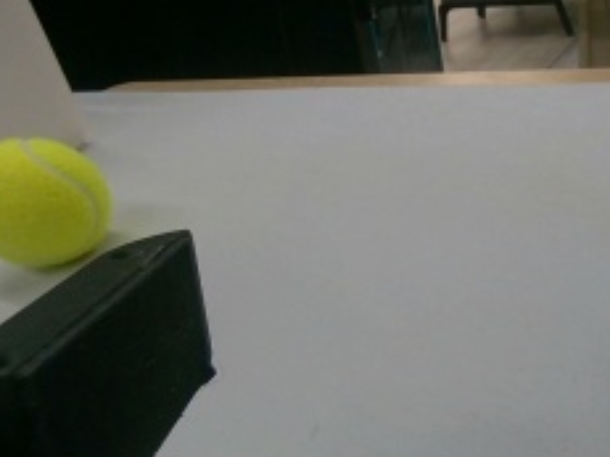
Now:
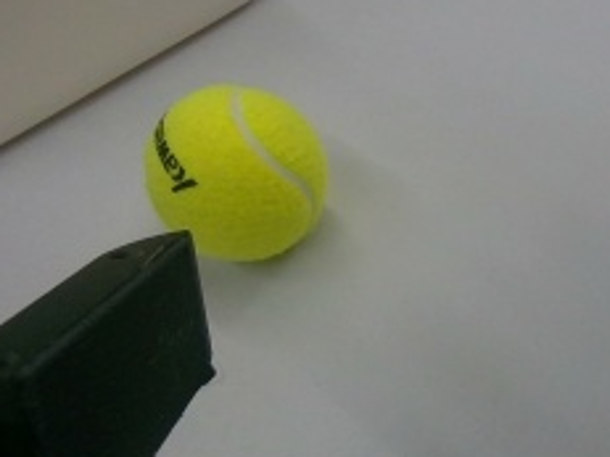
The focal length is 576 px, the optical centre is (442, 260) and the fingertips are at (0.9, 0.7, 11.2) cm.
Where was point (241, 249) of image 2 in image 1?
[35, 236]
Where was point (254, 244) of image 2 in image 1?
[45, 232]
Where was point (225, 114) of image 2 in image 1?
[19, 149]
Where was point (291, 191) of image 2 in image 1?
[76, 193]
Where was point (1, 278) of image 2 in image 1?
out of view
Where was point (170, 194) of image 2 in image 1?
out of view
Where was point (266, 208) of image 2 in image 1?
[50, 199]
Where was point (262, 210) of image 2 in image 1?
[47, 200]
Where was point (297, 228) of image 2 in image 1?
[82, 227]
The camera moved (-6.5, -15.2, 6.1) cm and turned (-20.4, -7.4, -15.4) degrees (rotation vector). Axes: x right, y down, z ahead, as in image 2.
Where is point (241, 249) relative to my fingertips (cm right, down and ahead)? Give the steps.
In image 1: (35, 236)
Lens distortion: small
With the camera's turn undone = (35, 236) rotated by (20.4, 7.4, 15.4) degrees = (148, -75)
Disparity in y = -75 - 249 = -324 px
Pixels from centre = -75 - 260 = -335 px
Depth = (focal length · move down - pixels from centre · move ahead) / disparity = (576 · (-15.2) - (-335) · 6.1) / (-324) = (-8755.2 - (-2043.5)) / (-324) = -6711.7 / (-324) = 20.7 cm
Right of the camera = (x - centre x) · depth / focal length = (241 - 442) · 20.7 / 576 = -7.2 cm
Down from the camera = (y - centre y) · depth / focal length = (249 - 260) · 20.7 / 576 = -0.4 cm
Offset = (right, down, depth) - fingertips = (-7.2, -0.4, 20.7) - (0.9, 0.7, 11.2) = (-8.1, -1.1, 9.5) cm
Is that point where the fingertips would close? no
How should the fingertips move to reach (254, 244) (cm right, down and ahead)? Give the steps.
In image 1: (45, 232)
Lens distortion: small
With the camera's turn undone = (45, 232) rotated by (20.4, 7.4, 15.4) degrees = (158, -77)
Disparity in y = -77 - 244 = -321 px
Pixels from centre = -77 - 260 = -337 px
Depth = (focal length · move down - pixels from centre · move ahead) / disparity = (576 · (-15.2) - (-337) · 6.1) / (-321) = (-8755.2 - (-2055.7)) / (-321) = -6699.5 / (-321) = 20.9 cm
Right of the camera = (x - centre x) · depth / focal length = (254 - 442) · 20.9 / 576 = -6.8 cm
Down from the camera = (y - centre y) · depth / focal length = (244 - 260) · 20.9 / 576 = -0.6 cm
Offset = (right, down, depth) - fingertips = (-6.8, -0.6, 20.9) - (0.9, 0.7, 11.2) = (-7.7, -1.3, 9.7) cm
Is that point where the fingertips would close? no
